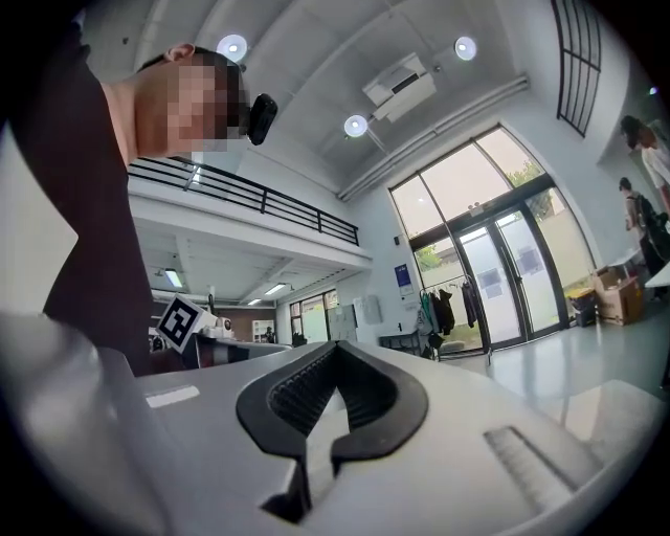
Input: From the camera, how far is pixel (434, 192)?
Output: about 3127 mm
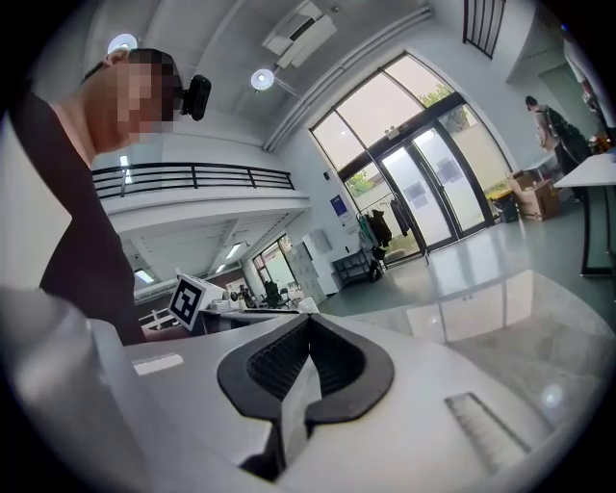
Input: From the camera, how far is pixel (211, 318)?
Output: about 165 mm
